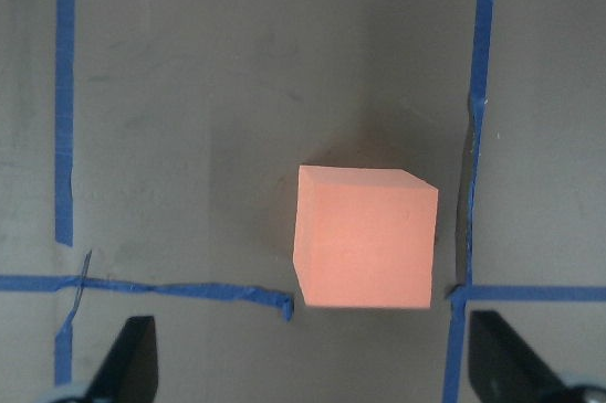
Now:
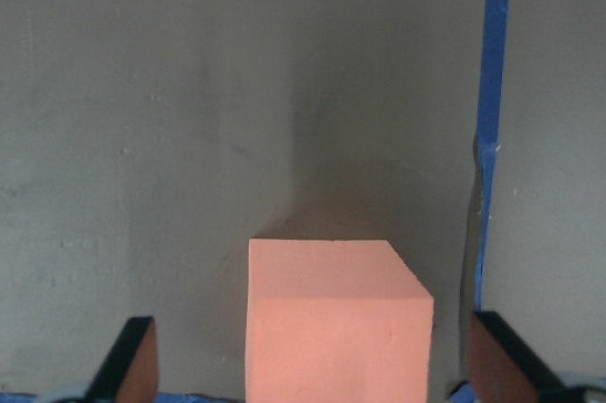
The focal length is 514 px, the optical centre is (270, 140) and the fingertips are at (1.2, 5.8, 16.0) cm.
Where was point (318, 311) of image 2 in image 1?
[358, 195]
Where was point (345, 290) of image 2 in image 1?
[376, 184]
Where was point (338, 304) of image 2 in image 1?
[372, 190]
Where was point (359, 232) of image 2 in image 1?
[382, 162]
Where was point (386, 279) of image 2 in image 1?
[405, 180]
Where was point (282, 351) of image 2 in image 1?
[332, 223]
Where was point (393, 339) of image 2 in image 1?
[410, 217]
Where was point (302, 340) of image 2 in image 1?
[346, 215]
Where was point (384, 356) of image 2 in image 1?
[403, 229]
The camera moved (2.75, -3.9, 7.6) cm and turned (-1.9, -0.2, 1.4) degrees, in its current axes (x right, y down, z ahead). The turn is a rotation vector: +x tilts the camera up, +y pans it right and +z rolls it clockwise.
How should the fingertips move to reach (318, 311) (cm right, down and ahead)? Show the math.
Same point in image 1: (358, 195)
Lens distortion: small
With the camera's turn undone = (358, 195) rotated by (1.9, 0.2, -1.4) degrees = (361, 176)
Shift in y = 176 - 311 = -135 px
Pixels from centre = 176 - 140 = 36 px
Depth = (focal length · move down - pixels from centre · move ahead) / shift = (514 · (-3.9) - 36 · 7.6) / (-135) = (-2004.6 - 273.6) / (-135) = -2278.2 / (-135) = 16.9 cm
Right of the camera = (x - centre x) · depth / focal length = (318 - 270) · 16.9 / 514 = 1.6 cm
Down from the camera = (y - centre y) · depth / focal length = (311 - 140) · 16.9 / 514 = 5.6 cm
From the fingertips = (right, down, depth) - fingertips = (1.6, 5.6, 16.9) - (1.2, 5.8, 16.0) = (0.4, -0.2, 0.9) cm
Between the fingers? maybe
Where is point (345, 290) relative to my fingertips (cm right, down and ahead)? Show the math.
Same point in image 1: (376, 184)
Lens distortion: small
With the camera's turn undone = (376, 184) rotated by (1.9, 0.2, -1.4) degrees = (378, 164)
Shift in y = 164 - 290 = -126 px
Pixels from centre = 164 - 140 = 24 px
Depth = (focal length · move down - pixels from centre · move ahead) / shift = (514 · (-3.9) - 24 · 7.6) / (-126) = (-2004.6 - 182.4) / (-126) = -2187 / (-126) = 17.4 cm
Right of the camera = (x - centre x) · depth / focal length = (345 - 270) · 17.4 / 514 = 2.5 cm
Down from the camera = (y - centre y) · depth / focal length = (290 - 140) · 17.4 / 514 = 5.1 cm
From the fingertips = (right, down, depth) - fingertips = (2.5, 5.1, 17.4) - (1.2, 5.8, 16.0) = (1.3, -0.7, 1.4) cm
Between the fingers? maybe
